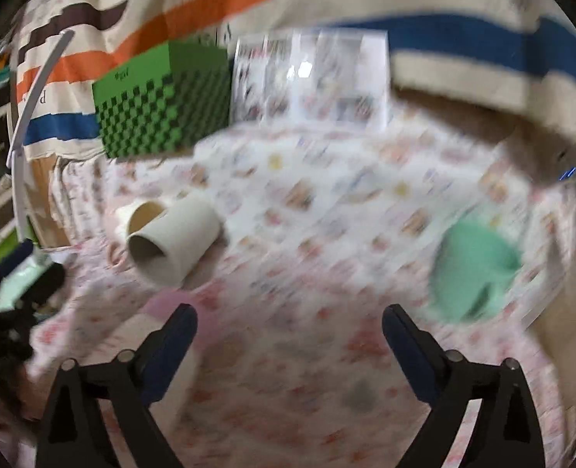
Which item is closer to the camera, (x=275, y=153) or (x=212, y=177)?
(x=275, y=153)

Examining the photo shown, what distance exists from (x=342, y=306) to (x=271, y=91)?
291 millimetres

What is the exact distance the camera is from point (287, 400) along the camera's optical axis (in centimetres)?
15.3

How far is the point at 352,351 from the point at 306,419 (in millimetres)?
75

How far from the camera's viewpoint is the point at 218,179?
0.894 ft

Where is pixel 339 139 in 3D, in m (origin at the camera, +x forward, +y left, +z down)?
(0.230, -0.053, -0.099)

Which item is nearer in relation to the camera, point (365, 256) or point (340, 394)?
point (340, 394)

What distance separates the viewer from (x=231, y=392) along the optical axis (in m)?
0.157

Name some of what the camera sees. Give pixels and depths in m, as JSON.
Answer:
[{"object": "white mug", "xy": [176, 242], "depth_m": 0.227}, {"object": "teal cup", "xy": [474, 273], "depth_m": 0.157}]

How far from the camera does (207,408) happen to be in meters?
0.143

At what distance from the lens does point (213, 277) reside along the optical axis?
272 millimetres

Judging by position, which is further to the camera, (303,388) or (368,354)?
(368,354)

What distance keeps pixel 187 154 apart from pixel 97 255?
24.6 centimetres

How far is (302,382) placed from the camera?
167mm

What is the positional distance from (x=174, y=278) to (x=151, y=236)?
71 mm

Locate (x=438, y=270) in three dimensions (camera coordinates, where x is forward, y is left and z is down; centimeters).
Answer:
(21.5, -16.0, 3.8)

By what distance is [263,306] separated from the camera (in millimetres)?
237

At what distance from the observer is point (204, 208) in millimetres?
286
